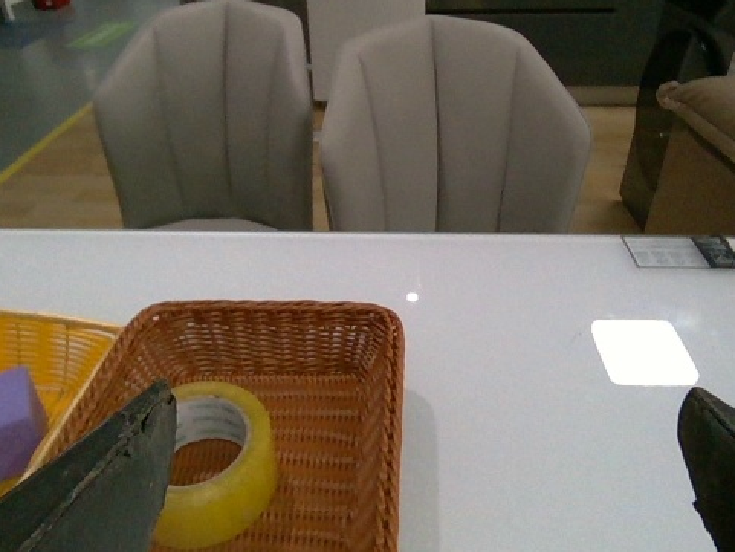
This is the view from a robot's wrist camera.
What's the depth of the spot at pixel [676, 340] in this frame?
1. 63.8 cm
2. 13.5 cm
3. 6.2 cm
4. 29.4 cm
1
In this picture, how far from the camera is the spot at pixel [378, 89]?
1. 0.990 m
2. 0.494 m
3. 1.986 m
1
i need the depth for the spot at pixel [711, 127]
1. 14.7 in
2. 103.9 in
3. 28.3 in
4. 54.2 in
4
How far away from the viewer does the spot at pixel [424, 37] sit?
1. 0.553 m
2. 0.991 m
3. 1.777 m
2
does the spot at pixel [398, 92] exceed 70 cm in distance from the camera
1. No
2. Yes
2
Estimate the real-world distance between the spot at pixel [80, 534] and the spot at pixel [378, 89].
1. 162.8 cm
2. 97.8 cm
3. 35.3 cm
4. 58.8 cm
2
